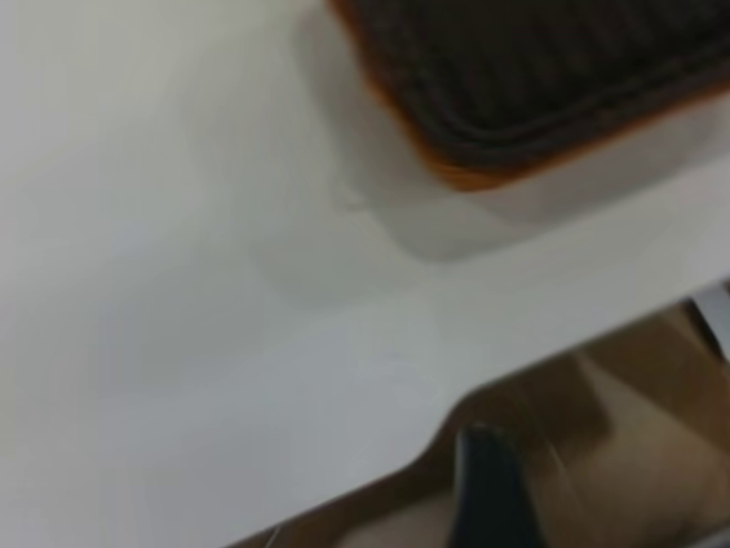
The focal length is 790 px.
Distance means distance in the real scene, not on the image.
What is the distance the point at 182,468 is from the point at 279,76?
264mm

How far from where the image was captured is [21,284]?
1.570 ft

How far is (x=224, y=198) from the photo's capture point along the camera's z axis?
1.659 feet

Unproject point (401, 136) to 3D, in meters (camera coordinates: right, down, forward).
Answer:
(0.024, -0.091, 0.527)

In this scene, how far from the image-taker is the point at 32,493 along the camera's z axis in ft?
1.44

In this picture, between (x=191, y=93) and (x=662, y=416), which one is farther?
(x=662, y=416)

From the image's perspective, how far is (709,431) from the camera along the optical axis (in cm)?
109.6

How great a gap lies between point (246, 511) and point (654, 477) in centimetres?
79.0

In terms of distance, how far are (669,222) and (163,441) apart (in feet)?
1.12

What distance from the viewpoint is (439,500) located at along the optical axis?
3.316 feet

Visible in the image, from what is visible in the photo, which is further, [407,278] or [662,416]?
[662,416]

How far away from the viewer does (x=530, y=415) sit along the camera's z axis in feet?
3.56

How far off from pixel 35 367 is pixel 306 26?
28.6 cm

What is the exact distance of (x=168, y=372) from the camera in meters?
0.47

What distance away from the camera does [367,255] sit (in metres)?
0.50

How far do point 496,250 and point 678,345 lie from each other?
729 millimetres

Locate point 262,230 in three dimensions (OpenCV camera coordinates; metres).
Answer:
(-0.065, -0.027, 0.500)

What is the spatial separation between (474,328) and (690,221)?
15.8 cm

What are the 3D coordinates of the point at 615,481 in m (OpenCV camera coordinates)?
(0.335, 0.278, 1.066)

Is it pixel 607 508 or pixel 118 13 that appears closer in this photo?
pixel 118 13

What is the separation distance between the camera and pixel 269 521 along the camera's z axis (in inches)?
17.28
